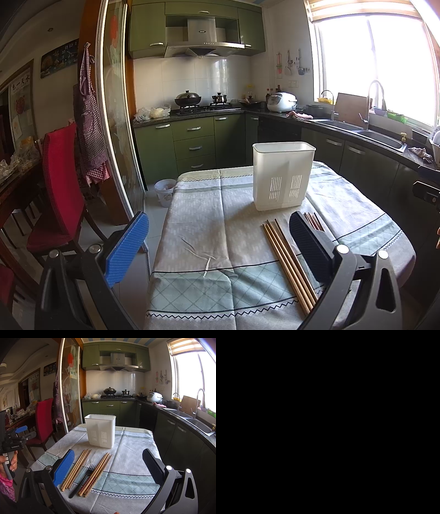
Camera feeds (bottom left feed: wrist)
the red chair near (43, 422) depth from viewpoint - 36.5 inches
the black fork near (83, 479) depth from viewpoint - 10.1 inches
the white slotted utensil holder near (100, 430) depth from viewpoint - 15.3 inches
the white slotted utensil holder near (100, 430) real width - 5.6 inches
